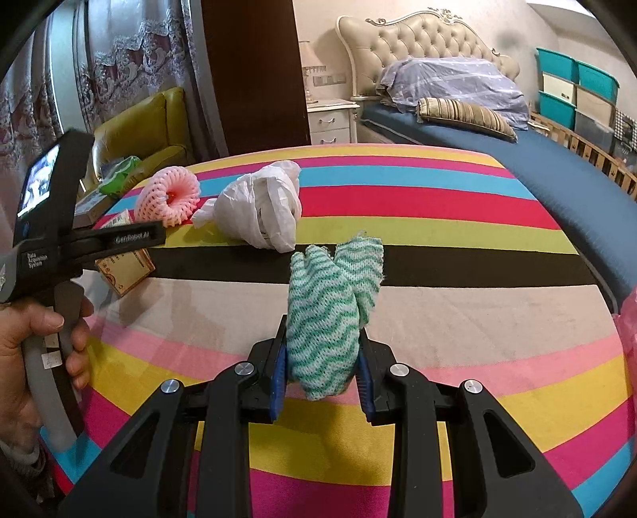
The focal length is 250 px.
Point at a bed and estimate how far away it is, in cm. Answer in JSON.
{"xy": [498, 144], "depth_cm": 81.4}
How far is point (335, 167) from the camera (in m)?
0.33
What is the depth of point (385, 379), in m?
0.07
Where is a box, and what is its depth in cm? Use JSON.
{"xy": [126, 271], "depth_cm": 18.7}
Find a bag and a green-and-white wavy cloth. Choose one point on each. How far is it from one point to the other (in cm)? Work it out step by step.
Bag: pixel (263, 211), depth: about 18.9 cm
Green-and-white wavy cloth: pixel (331, 315), depth: about 9.1 cm
Gap in the image plane: about 7.8 cm
Depth gap = 18.9 - 9.1 = 9.8 cm
Straight-line distance = sqrt(gap in the image plane^2 + depth gap^2) = sqrt(7.8^2 + 9.8^2) = 12.5 cm
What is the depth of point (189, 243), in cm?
23.9
